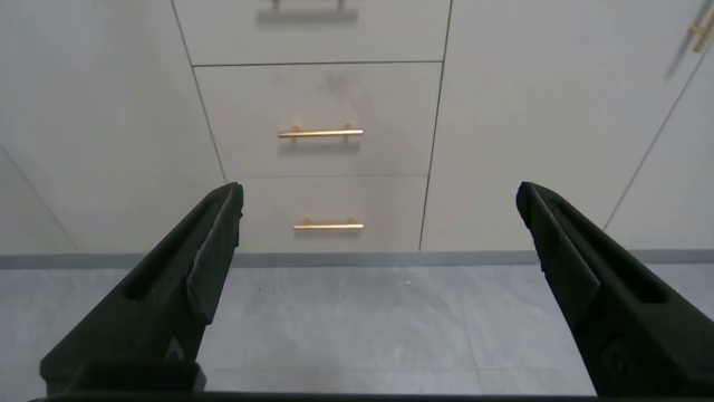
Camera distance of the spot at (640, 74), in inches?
24.3 in, roughly.
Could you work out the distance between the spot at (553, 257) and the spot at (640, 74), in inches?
Somewhere around 28.0 in.
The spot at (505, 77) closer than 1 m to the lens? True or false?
True.
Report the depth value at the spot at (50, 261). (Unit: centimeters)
I'd estimate 95.1 cm.
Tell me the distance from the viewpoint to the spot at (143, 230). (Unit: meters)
Estimated at 0.887 m.
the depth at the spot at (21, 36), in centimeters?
About 57.3 cm.
